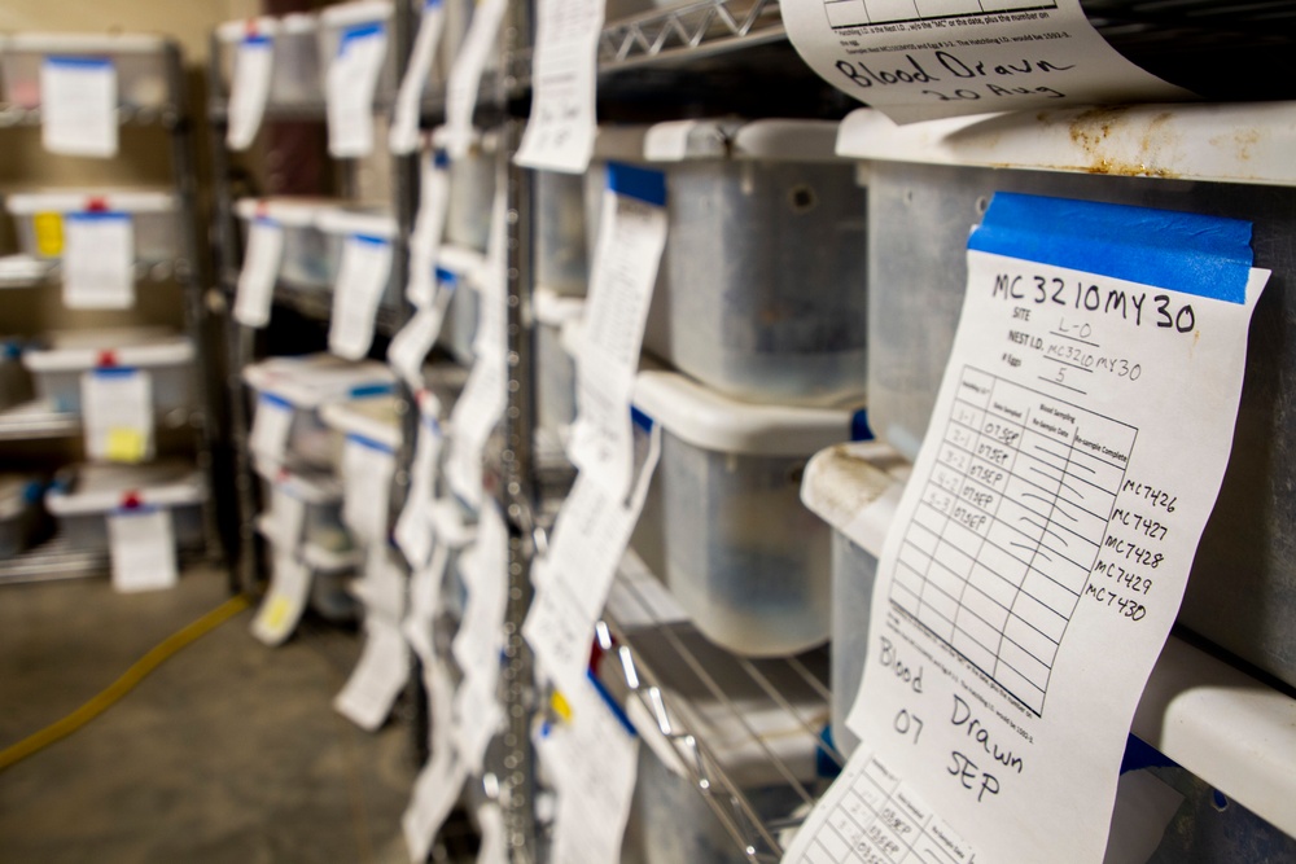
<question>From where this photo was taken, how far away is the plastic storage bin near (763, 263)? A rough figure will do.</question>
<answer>39 inches</answer>
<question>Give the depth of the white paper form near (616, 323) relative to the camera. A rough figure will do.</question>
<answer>44 inches</answer>
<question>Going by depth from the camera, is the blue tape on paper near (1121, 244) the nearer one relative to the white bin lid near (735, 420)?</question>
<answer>yes</answer>
